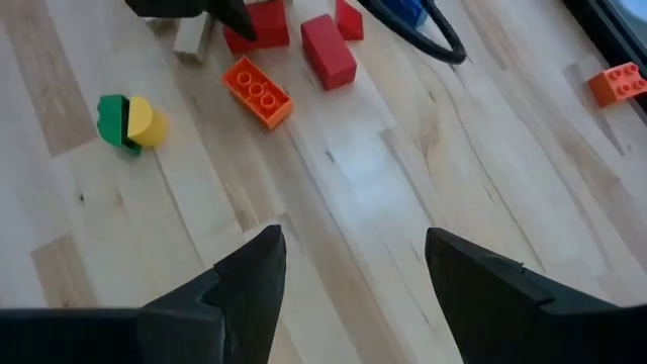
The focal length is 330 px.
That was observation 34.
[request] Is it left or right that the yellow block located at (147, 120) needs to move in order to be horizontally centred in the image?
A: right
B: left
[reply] A
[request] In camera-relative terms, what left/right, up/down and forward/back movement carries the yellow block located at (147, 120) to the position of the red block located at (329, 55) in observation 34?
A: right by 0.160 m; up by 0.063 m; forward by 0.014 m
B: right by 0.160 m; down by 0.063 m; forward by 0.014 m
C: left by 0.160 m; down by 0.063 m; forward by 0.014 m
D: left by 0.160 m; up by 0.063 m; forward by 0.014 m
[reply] A
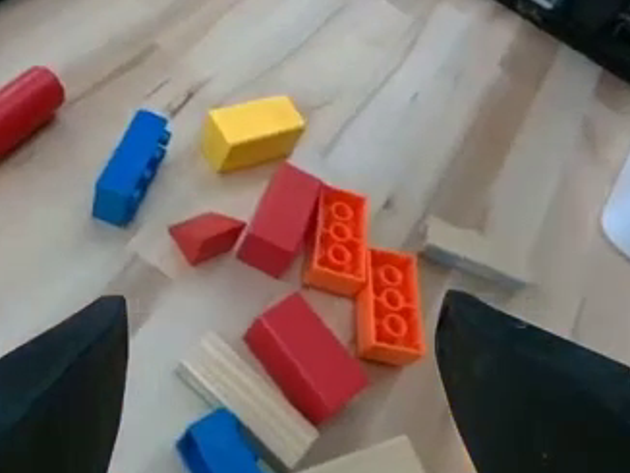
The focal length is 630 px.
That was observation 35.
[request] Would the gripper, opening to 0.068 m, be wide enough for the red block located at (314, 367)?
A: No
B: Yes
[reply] B
